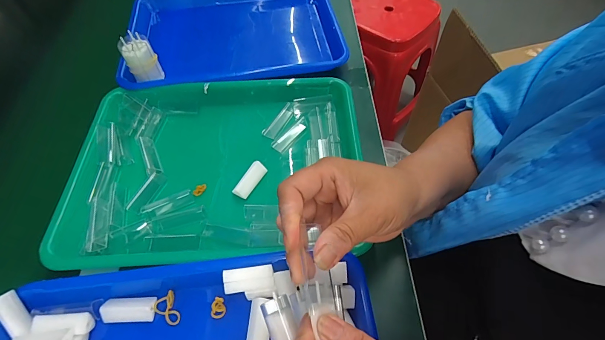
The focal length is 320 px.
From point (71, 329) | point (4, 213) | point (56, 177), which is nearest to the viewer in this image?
point (71, 329)

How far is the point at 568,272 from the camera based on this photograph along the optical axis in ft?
0.594

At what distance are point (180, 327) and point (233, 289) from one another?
0.063 meters

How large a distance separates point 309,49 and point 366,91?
20.5 centimetres

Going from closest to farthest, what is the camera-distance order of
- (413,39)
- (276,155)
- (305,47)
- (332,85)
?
(276,155) < (332,85) < (305,47) < (413,39)

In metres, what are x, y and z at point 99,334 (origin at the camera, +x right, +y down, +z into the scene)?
(-0.185, 0.150, 0.287)

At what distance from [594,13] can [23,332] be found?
2.994m

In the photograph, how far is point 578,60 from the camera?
207 millimetres

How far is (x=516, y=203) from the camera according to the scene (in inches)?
8.32

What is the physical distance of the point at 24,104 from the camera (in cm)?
163.1

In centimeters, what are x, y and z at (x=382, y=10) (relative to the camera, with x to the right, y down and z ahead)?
(25.4, -50.9, 100.4)

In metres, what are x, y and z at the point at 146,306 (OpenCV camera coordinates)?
(-0.146, 0.127, 0.294)

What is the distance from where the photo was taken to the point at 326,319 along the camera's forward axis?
7.19 inches

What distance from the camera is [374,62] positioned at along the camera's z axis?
1.032 metres

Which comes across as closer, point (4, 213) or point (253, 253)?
point (253, 253)

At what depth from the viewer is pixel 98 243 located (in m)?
0.325

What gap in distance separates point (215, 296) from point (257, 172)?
140 millimetres

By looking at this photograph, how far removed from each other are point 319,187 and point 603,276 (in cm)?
16.5

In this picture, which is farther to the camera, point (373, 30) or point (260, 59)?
point (373, 30)

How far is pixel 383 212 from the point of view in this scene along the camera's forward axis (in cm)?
21.0

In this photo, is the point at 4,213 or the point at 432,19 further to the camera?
the point at 4,213

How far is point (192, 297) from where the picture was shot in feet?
0.997

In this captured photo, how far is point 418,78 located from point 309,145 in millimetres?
1129
